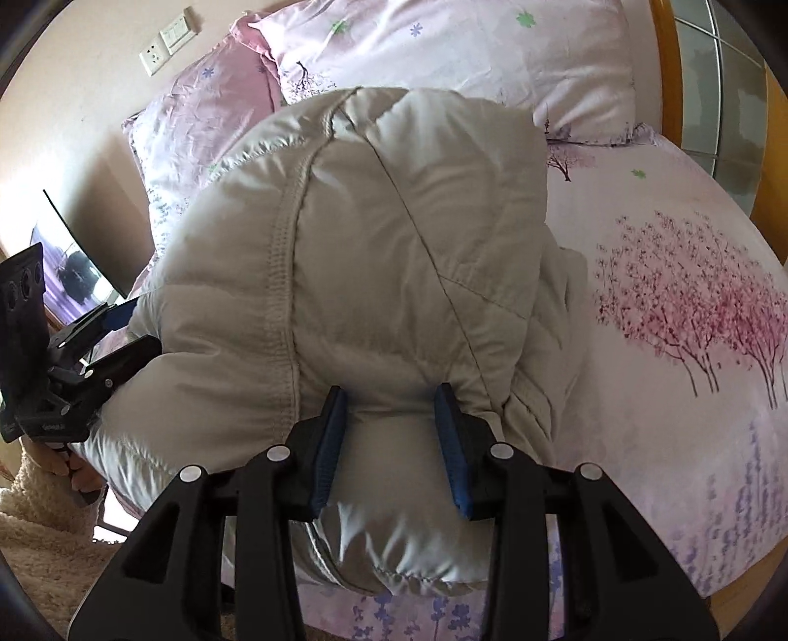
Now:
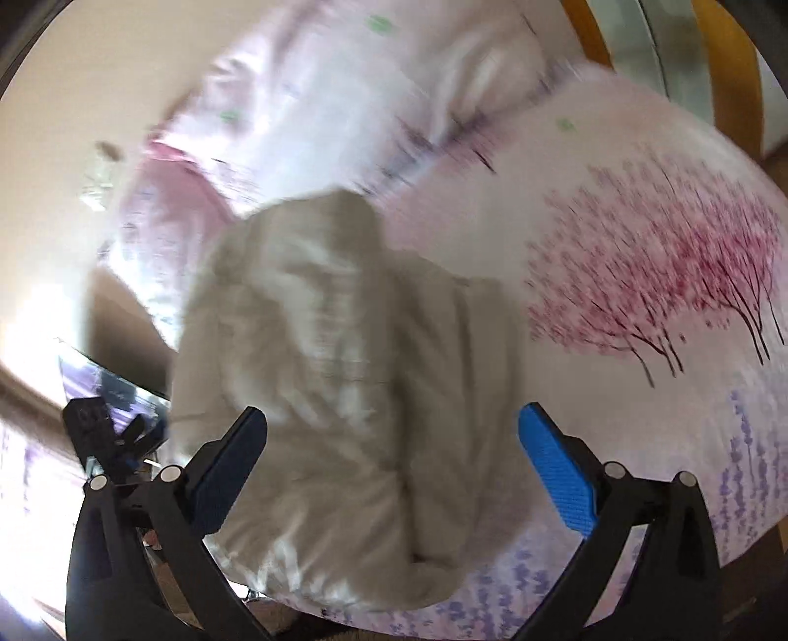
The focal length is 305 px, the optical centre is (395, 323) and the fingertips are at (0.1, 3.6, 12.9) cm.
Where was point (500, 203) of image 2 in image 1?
[574, 206]
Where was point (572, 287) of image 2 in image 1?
[635, 293]
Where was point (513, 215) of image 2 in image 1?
[586, 219]
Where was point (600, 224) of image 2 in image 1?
[662, 255]
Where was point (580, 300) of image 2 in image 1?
[641, 305]
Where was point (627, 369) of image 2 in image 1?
[676, 374]
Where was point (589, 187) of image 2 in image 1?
[654, 225]
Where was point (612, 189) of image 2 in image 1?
[673, 234]
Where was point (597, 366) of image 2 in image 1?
[652, 363]
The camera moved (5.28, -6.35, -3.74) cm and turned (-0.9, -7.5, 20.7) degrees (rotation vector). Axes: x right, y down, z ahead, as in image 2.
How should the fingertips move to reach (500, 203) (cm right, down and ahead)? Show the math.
In image 1: (574, 206)
Lens distortion: too large to triangulate
Depth by eye ≈ 25.3 cm
Right of the camera ≈ 9.7 cm
Down from the camera ≈ -11.0 cm
From the fingertips = (right, down, depth) - fingertips = (9.7, -11.0, 25.3) - (0.1, 3.6, 12.9) = (9.6, -14.6, 12.4) cm
Would closing now pinch that exact spot? no
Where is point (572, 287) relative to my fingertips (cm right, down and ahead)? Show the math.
In image 1: (635, 293)
Lens distortion: too large to triangulate
Depth by eye ≈ 18.1 cm
Right of the camera ≈ 12.0 cm
Down from the camera ≈ -2.4 cm
From the fingertips = (right, down, depth) - fingertips = (12.0, -2.4, 18.1) - (0.1, 3.6, 12.9) = (11.9, -6.0, 5.2) cm
Would closing now pinch that exact spot? no
